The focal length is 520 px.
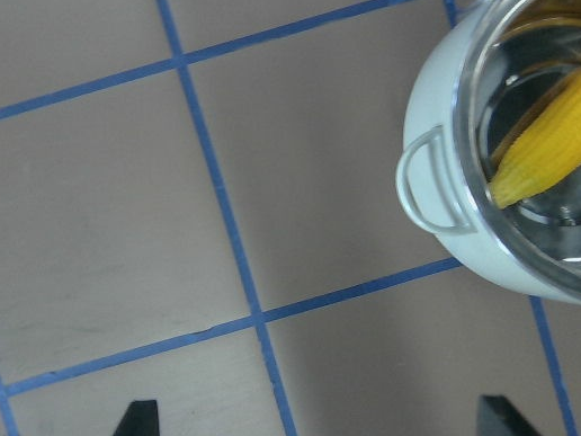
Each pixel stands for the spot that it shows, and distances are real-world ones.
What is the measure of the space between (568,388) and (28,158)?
0.518 meters

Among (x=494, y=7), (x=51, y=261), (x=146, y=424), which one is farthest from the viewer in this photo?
(x=51, y=261)

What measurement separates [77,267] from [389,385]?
0.294m

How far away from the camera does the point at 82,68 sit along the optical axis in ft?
1.486

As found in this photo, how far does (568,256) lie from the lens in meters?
0.435

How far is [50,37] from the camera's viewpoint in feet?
1.484

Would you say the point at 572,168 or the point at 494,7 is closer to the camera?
the point at 494,7

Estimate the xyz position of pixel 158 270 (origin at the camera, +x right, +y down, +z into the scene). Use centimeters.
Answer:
(-11.7, 4.7, 45.5)

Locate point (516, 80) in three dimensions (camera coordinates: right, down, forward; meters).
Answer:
(0.186, -0.113, 0.436)

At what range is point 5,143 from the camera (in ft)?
1.480

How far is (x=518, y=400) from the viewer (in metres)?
0.466

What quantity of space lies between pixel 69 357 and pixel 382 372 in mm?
276

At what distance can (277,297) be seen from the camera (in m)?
0.459

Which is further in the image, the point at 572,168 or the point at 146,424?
the point at 572,168

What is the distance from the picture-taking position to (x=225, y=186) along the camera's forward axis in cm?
45.7

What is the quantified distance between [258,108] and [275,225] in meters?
0.104

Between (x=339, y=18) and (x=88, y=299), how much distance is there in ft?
1.087

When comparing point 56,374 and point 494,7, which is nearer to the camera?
point 494,7

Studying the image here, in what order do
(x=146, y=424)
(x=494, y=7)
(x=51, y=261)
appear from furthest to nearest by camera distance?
(x=51, y=261) → (x=494, y=7) → (x=146, y=424)

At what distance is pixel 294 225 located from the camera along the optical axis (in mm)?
459

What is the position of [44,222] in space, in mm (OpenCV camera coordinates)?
(-216, 4, 452)

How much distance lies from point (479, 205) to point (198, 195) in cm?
23.7

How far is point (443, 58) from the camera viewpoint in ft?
1.192
